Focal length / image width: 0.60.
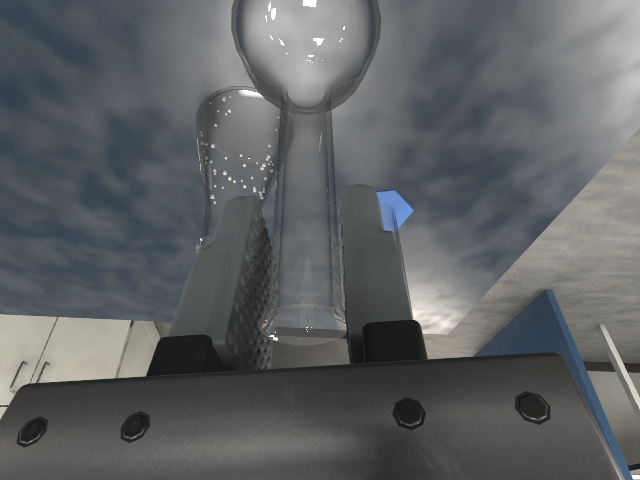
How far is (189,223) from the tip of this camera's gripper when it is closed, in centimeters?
36.4

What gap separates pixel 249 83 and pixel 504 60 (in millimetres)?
204

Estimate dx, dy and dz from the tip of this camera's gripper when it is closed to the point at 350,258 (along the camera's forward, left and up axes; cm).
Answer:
(-3.7, -1.1, -0.6)

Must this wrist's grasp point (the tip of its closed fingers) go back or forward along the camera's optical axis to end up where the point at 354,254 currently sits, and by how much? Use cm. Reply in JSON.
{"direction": "back", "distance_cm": 3.6}

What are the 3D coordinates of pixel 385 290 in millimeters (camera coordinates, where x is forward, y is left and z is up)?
(85, -14, -11)

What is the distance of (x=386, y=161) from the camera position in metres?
0.39

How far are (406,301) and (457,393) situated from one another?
0.03 m

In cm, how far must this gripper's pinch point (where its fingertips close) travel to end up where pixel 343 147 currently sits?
26.2

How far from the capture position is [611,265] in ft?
6.58

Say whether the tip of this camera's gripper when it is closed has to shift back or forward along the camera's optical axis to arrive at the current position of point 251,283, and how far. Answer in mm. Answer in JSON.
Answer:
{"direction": "back", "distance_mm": 27}

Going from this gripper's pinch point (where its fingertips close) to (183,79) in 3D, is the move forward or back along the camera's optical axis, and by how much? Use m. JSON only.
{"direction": "forward", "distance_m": 0.188}

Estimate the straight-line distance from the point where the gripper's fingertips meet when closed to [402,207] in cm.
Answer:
32.7

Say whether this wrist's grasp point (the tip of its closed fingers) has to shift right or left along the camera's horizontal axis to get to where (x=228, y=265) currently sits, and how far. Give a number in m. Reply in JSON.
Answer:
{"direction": "left", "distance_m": 0.019}

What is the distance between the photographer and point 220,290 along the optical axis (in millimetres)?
91

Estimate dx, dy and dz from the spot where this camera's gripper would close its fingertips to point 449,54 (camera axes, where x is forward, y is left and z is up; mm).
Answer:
(175, -105, 143)

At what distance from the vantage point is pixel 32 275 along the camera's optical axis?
1.796 ft

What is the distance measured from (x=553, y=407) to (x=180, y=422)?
0.06 meters

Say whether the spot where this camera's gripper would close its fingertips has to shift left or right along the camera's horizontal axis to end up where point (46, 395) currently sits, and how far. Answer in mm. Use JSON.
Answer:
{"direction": "left", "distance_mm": 44}

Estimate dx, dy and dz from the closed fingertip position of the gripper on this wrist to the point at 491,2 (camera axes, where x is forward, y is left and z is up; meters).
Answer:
(0.145, -0.124, 0.165)

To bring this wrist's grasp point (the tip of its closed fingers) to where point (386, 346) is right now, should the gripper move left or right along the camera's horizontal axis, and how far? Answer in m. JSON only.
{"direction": "right", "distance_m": 0.017}
